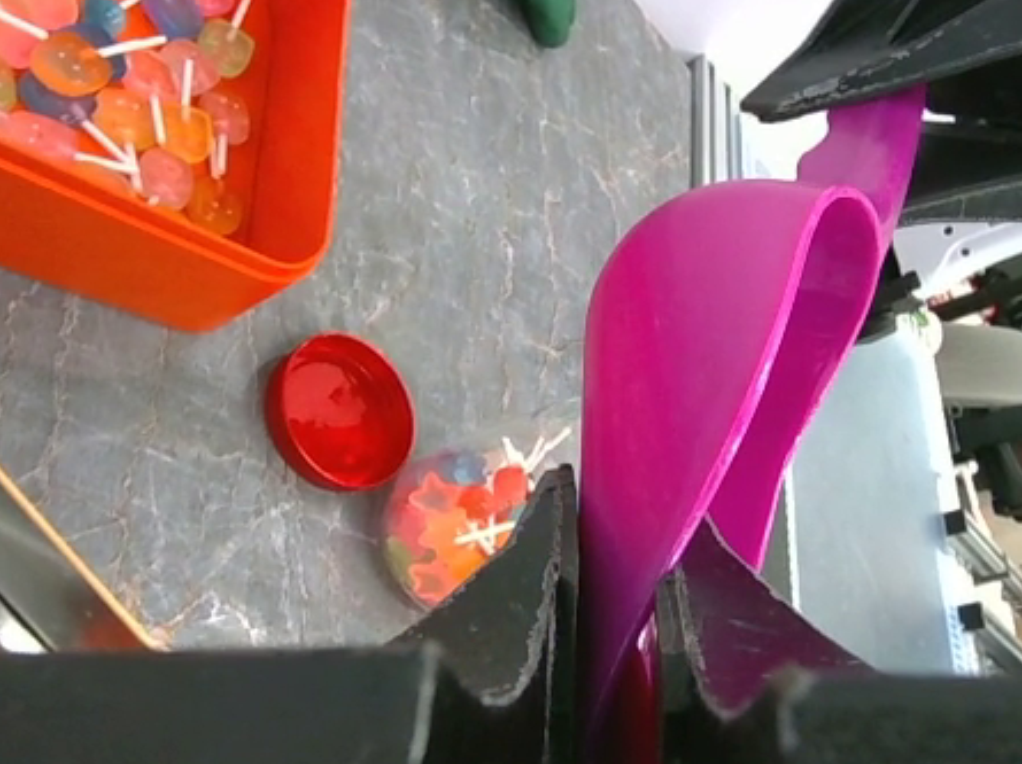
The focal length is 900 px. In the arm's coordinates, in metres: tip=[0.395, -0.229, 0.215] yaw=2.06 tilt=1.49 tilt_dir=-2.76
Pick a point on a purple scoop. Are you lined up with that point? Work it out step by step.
Purple scoop: at (726, 308)
Going straight down, the gripper lands at: (75, 675)
Error right in the picture ≈ -0.021 m, ignoring height (the point only appears right of the landing spot because of the viewpoint)
Error up in the picture ≈ 0.008 m
Picture right, in the arm's axes = (cos(yaw), sin(yaw)) = (cos(2.06), sin(2.06)) = (-0.470, 0.883)
Picture up, in the arm's axes = (-sin(yaw), cos(yaw)) = (-0.883, -0.470)
Move = error right · picture right + error up · picture up = -0.021 · (-0.470, 0.883) + 0.008 · (-0.883, -0.470) = (0.003, -0.022) m
New position = tip + move = (0.395, -0.229) + (0.003, -0.022) = (0.398, -0.251) m
Length of the move = √(0.003² + (-0.022)²) = 0.022 m
Lined up (within 0.02 m)? 0.022 ≥ 0.02, so no
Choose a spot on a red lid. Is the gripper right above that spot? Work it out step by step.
Red lid: at (338, 407)
Going straight down, the gripper lands at: (75, 675)
Error right in the picture ≈ 0.069 m
Error up in the picture ≈ 0.121 m
Picture right, in the arm's axes = (cos(yaw), sin(yaw)) = (cos(2.06), sin(2.06)) = (-0.470, 0.883)
Picture up, in the arm's axes = (-sin(yaw), cos(yaw)) = (-0.883, -0.470)
Move = error right · picture right + error up · picture up = 0.069 · (-0.470, 0.883) + 0.121 · (-0.883, -0.470) = (-0.139, 0.004) m
New position = tip + move = (0.395, -0.229) + (-0.139, 0.004) = (0.256, -0.225) m
Length of the move = √((-0.139)² + 0.004²) = 0.139 m
Lined up (within 0.02 m)? 0.139 ≥ 0.02, so no
